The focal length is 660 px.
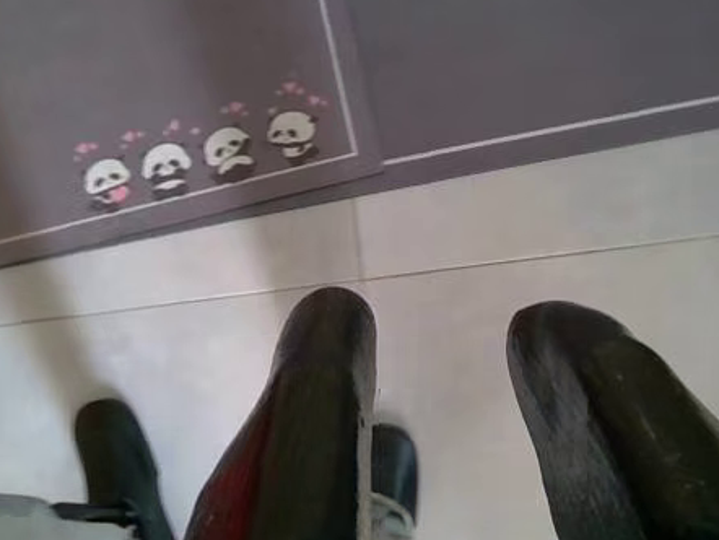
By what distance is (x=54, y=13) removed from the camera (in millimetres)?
703

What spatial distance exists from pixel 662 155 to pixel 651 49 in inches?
3.98

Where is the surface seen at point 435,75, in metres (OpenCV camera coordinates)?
(0.073, -0.186, 0.638)

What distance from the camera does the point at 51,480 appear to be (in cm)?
67.0

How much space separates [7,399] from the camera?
0.686 m

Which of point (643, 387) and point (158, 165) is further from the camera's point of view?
point (158, 165)

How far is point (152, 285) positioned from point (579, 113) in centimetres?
44.9

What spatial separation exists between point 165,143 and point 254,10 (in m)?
0.159

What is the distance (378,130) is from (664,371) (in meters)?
0.592

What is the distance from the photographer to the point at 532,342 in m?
0.089

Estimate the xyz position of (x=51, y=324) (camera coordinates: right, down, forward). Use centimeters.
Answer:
(-31.6, 5.6, 68.4)

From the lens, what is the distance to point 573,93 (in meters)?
0.622

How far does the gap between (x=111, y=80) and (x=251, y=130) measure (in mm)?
159

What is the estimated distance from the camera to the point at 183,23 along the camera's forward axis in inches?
26.70

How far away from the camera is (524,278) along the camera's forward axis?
0.613 meters

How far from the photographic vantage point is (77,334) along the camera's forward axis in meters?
0.678

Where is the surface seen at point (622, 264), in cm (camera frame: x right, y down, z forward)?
(24.4, -0.6, 60.2)

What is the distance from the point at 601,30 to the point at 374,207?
27.1cm

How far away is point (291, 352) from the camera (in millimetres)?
78

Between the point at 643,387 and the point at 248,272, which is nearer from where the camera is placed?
the point at 643,387

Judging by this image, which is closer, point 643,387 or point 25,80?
point 643,387
